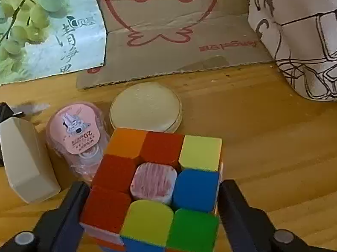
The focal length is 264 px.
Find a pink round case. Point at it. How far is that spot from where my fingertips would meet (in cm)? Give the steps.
Where the fingertips would meet: at (156, 189), depth: about 12.9 cm
Pink round case: at (76, 136), depth: about 18.3 cm
Forward = object depth - fingertip depth = 18.3 - 12.9 = 5.4 cm
Right of the fingertips: about -5.7 cm
Down from the fingertips: about -2.2 cm
Total distance = sqrt(forward^2 + right^2 + down^2) = sqrt(5.4^2 + (-5.7)^2 + (-2.2)^2) = 8.2 cm
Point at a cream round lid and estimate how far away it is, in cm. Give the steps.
Pixel: (147, 106)
Edge pixels: (111, 104), (182, 109)
Apparent size = sqrt((182 - 111)^2 + (109 - 104)^2) = 71 px
Real size: about 5.4 cm
Distance from the camera = focal length * real size / apparent size = 264 * 5.4 / 71 = 20.1 cm
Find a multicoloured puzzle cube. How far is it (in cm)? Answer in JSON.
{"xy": [155, 200], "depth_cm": 10.1}
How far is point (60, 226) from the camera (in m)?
0.08
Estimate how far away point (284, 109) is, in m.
0.19
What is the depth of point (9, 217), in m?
0.16
